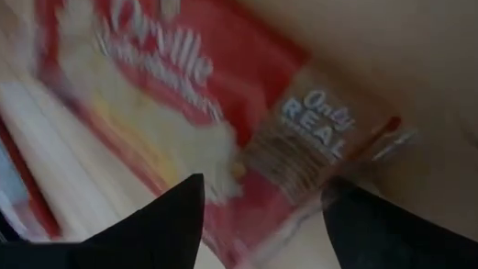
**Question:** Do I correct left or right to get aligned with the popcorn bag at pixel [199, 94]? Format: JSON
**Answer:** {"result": "left"}

